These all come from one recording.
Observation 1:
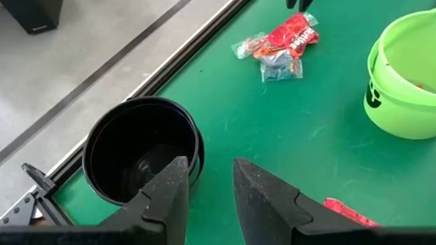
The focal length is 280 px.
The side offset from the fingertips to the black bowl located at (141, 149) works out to 82 mm left.
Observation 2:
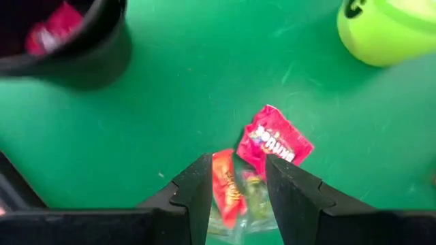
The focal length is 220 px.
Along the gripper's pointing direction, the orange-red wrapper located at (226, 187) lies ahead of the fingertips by 102 mm.
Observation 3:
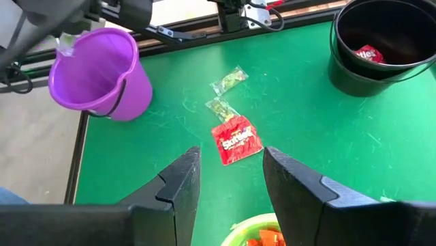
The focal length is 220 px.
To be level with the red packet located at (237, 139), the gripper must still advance 278 mm.
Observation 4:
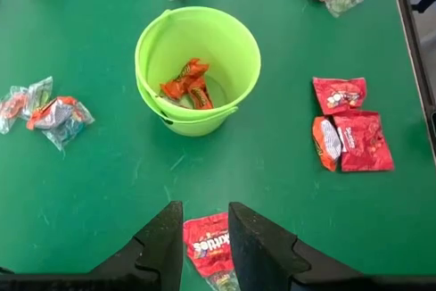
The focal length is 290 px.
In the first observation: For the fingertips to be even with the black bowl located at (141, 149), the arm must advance 301 mm.
